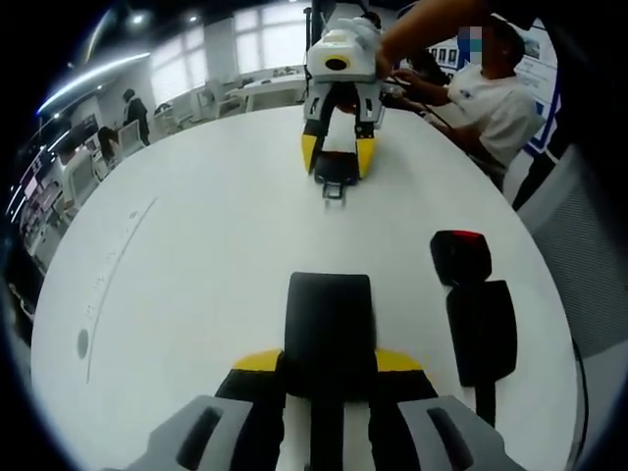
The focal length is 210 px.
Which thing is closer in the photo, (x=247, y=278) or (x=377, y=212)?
(x=247, y=278)

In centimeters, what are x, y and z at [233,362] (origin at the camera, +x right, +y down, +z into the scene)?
(-6.1, 7.4, 11.8)

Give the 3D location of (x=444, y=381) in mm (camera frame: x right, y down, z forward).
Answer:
(83, 87, 105)

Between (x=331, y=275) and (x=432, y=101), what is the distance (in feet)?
3.118

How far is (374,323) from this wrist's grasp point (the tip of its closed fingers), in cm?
3.9

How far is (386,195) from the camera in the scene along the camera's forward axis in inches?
8.80

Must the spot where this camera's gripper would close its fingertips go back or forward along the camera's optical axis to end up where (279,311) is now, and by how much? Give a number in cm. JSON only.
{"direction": "forward", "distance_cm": 2.7}

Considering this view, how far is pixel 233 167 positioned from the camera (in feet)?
0.915

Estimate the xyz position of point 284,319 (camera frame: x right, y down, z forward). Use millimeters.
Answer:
(-27, 46, 139)

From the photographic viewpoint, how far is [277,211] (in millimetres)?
208

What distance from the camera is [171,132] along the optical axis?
2717 mm

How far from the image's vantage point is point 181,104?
265.9cm

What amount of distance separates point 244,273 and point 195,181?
21.0 centimetres

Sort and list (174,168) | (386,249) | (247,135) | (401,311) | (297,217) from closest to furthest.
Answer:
(401,311), (386,249), (297,217), (174,168), (247,135)

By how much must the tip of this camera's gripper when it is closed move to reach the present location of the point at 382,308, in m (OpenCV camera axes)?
(0.039, -0.019, 0.027)

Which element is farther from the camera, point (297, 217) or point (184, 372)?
point (297, 217)

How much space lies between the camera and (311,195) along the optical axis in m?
0.223

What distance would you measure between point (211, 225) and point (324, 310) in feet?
0.533

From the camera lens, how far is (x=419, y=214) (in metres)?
0.205

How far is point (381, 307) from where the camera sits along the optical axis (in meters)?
0.143

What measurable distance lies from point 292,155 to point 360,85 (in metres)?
0.146

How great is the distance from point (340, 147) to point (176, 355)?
0.343 meters

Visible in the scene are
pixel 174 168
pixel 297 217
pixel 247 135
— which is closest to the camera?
pixel 297 217

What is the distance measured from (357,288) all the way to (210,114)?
14.451 ft

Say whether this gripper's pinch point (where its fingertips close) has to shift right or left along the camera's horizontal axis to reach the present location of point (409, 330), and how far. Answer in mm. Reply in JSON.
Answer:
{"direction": "right", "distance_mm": 58}

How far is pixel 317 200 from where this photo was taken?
0.217 metres

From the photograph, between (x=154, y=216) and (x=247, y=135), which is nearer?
(x=154, y=216)
